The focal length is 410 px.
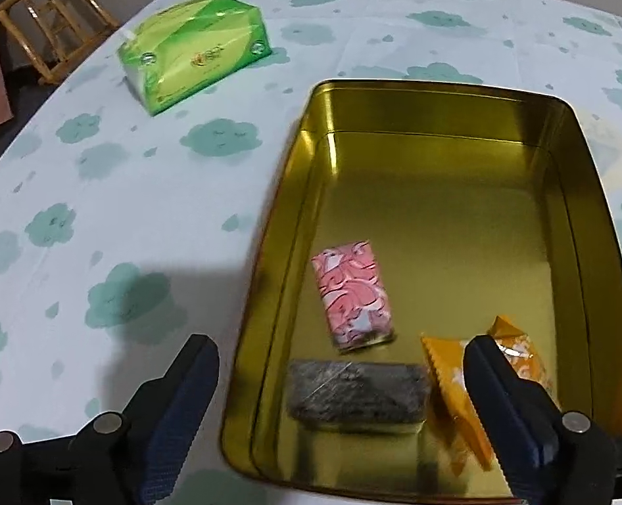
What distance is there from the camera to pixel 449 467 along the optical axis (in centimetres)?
16.7

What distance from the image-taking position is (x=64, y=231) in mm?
286

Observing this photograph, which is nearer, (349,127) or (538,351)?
(538,351)

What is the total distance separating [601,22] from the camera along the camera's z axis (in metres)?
0.36

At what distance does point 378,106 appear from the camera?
25.8 centimetres

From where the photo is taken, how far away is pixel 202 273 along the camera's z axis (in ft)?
0.81

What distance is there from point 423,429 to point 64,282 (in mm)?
257

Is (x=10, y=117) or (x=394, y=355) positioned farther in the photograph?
(x=10, y=117)

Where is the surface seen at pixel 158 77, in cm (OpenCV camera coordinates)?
(-13.8, -15.3, 31.9)

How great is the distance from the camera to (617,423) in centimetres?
13.0

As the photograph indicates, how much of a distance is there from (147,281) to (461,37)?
0.36 metres

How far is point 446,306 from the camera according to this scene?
0.694 feet

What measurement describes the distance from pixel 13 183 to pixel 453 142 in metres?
0.42

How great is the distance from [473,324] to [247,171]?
184 mm

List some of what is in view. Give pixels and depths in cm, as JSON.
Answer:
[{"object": "gold tin", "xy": [593, 196], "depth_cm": 18.4}]

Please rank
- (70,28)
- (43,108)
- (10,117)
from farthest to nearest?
(10,117) → (70,28) → (43,108)

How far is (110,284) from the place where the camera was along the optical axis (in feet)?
0.83

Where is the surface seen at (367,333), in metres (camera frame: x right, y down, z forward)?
(0.027, 0.039, 0.190)
